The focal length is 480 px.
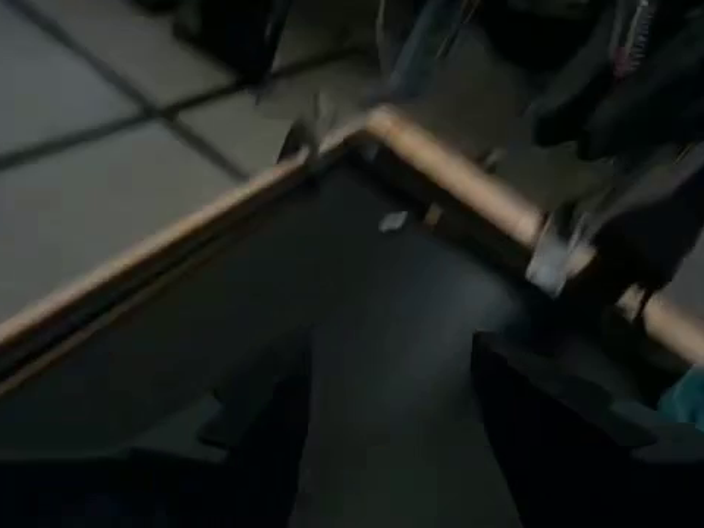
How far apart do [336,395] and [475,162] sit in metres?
2.391

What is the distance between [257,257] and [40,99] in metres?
1.730

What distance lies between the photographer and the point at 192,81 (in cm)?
217.1

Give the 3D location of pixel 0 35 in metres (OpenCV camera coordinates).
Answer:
(-1.400, -0.909, 1.864)

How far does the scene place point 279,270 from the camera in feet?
1.563

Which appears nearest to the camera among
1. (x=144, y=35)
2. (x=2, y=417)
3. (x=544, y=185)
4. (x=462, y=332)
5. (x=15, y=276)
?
(x=2, y=417)

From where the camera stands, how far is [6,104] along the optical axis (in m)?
1.632

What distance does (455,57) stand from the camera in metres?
3.570

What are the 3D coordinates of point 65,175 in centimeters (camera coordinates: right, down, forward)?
(-93.3, -28.8, 152.5)

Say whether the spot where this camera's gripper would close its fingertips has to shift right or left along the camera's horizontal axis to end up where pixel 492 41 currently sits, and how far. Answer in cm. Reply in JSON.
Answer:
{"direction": "right", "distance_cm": 6.2}

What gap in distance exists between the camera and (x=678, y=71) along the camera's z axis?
147 millimetres

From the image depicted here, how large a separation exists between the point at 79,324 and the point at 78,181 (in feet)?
4.600

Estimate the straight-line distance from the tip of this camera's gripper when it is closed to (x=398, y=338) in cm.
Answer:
37.5

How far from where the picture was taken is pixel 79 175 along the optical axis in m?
1.550

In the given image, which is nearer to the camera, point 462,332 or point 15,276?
point 462,332

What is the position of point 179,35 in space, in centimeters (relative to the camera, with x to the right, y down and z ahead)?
(-86.9, -114.9, 237.8)

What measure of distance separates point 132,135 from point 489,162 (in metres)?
1.791

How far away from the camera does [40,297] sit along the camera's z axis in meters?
1.228

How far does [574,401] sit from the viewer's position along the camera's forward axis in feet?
0.232

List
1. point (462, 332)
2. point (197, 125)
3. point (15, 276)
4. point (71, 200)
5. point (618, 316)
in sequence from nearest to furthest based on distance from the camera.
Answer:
point (462, 332) → point (618, 316) → point (15, 276) → point (71, 200) → point (197, 125)

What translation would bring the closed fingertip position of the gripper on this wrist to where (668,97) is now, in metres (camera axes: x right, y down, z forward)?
(0.091, -0.073, 0.041)

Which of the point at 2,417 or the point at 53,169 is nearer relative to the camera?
the point at 2,417

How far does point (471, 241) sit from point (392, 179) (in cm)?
13.3

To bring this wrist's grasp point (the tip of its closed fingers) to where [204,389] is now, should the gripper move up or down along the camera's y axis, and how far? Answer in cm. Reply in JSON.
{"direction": "down", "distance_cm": 7.8}

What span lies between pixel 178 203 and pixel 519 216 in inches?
49.79

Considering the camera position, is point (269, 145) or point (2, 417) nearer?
point (2, 417)

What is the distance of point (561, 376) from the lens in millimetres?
81
